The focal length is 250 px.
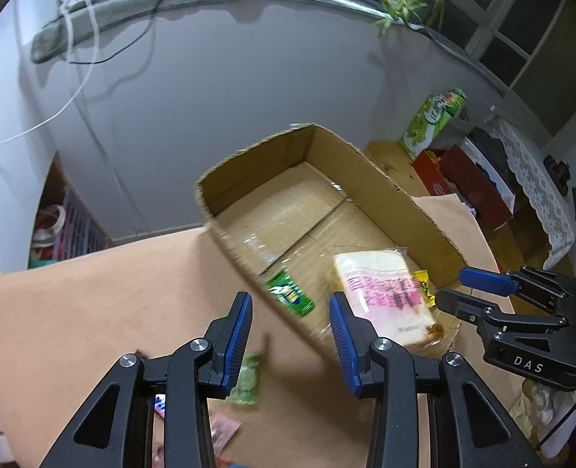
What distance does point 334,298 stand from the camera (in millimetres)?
113

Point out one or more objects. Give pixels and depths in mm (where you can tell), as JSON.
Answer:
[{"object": "wrapped bread loaf", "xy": [379, 289], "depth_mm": 183}, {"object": "green candy", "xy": [292, 293], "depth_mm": 220}, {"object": "yellow candy", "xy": [423, 283]}, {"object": "open cardboard box", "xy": [375, 178], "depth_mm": 252}]

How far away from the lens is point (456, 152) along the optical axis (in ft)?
1.95

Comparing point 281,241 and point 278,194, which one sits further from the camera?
point 278,194

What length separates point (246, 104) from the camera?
0.53 metres

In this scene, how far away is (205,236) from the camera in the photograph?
23.8cm

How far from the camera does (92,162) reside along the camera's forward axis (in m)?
0.48

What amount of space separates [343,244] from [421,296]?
4.04 inches

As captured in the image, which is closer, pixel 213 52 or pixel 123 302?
pixel 123 302

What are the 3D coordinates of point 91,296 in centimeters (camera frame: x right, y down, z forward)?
(-19.4, 6.1, 17.8)

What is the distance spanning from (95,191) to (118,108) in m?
0.31

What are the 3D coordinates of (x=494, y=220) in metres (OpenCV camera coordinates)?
(0.673, -0.046, 0.583)

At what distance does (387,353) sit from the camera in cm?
7.0

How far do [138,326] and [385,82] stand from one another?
75.6 cm

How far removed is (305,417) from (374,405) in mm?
71

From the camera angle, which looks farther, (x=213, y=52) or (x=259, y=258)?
(x=213, y=52)

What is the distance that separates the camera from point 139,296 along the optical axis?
0.637 feet

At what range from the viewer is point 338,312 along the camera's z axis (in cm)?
10.1
